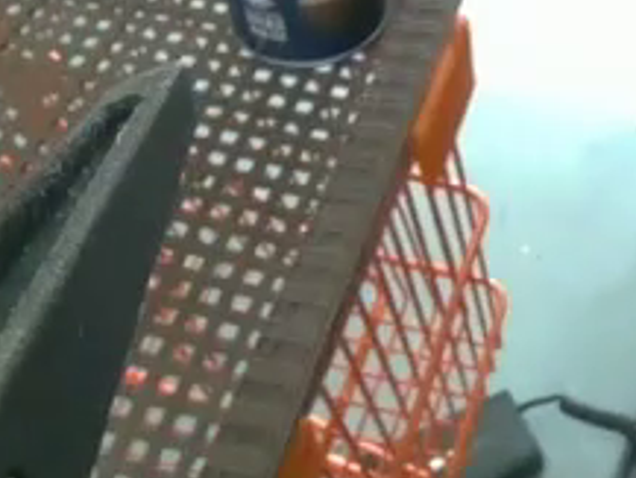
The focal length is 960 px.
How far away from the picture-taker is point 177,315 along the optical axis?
34.0cm

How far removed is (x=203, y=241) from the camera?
1.164ft

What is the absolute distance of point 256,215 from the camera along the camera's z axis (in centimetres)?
35.8

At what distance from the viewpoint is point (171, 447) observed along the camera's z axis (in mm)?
317
